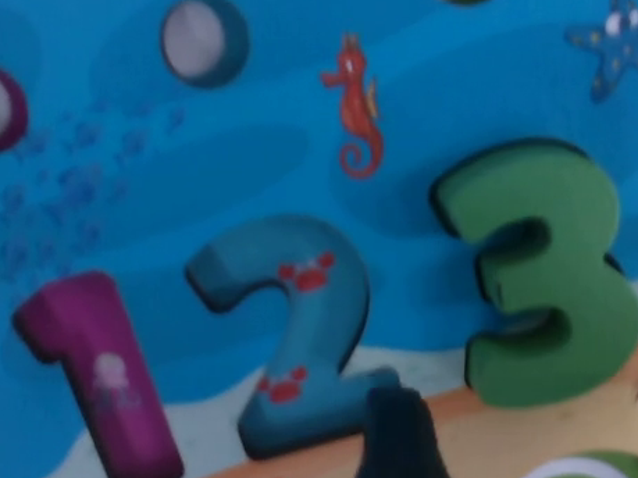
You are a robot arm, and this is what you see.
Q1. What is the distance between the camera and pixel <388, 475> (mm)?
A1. Approx. 86 millimeters.

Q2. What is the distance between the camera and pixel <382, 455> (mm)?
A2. Approx. 91 millimeters.

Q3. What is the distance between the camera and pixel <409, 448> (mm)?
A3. Approx. 94 millimeters.

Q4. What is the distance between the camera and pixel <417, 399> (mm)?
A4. Approx. 108 millimeters.

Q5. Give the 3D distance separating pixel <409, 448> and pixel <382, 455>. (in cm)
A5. Approx. 0.4 centimeters.

